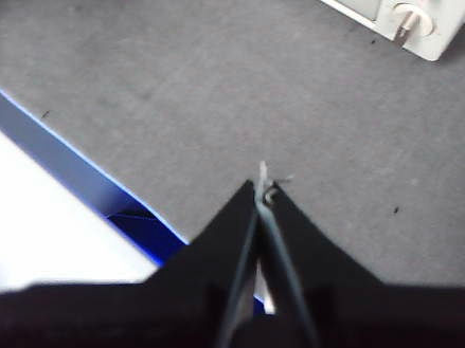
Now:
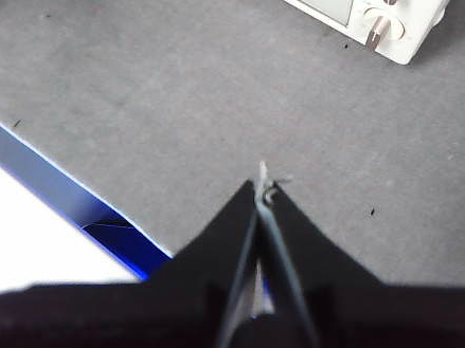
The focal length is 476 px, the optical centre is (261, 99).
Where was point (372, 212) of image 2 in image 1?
[396, 210]
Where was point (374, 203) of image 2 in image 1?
[398, 201]
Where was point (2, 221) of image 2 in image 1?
[31, 208]
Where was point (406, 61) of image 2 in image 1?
[435, 58]
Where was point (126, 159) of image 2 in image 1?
[151, 150]
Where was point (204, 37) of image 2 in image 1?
[230, 31]
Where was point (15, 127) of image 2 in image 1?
[43, 117]
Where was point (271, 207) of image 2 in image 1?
on the gripper
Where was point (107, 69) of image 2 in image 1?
[134, 61]
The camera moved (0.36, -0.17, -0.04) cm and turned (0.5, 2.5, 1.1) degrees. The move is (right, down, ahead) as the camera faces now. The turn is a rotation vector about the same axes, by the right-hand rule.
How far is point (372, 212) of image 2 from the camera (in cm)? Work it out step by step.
Match in image 1: (396, 210)
Lens distortion: small
With the camera's turn undone = (396, 210) rotated by (-0.5, -2.5, -1.1) degrees = (376, 211)
Shift in x = 376 − 372 = 4 px, too small to triangulate
Depth ≈ 42.9 cm
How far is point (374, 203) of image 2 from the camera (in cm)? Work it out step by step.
Match in image 1: (398, 201)
Lens distortion: small
With the camera's turn undone = (398, 201) rotated by (-0.5, -2.5, -1.1) degrees = (378, 202)
Shift in x = 378 − 374 = 4 px, too small to triangulate
Depth ≈ 42.9 cm
